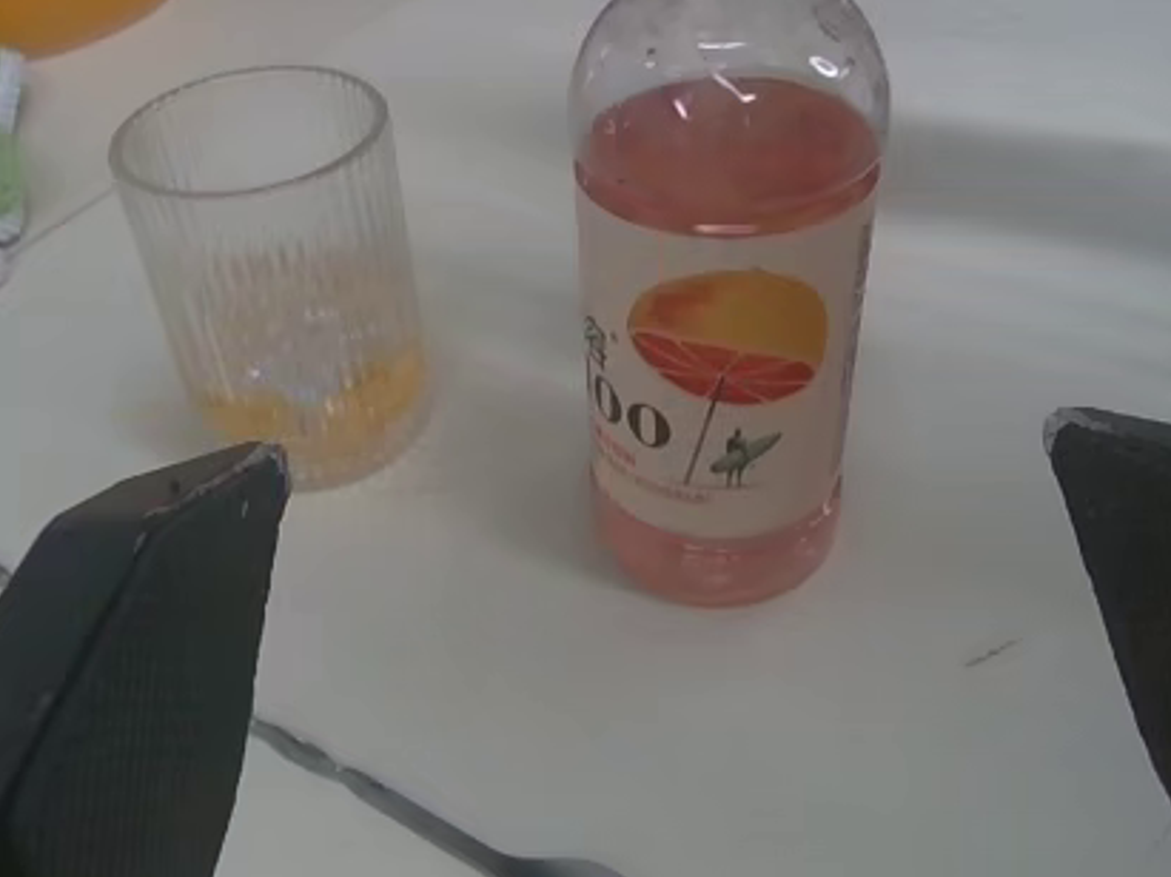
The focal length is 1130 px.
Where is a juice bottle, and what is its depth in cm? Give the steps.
Position in the image: (727, 78)
Edges: (579, 142), (881, 142)
Span in the image = 881 − 579 = 302 px
Physical span ≈ 5.5 cm
Distance from the camera = focal length × physical span ÷ span in the image = 1130 × 5.5 ÷ 302 = 20.6 cm
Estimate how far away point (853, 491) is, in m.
0.29
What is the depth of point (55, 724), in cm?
6.0
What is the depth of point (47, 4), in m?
0.52
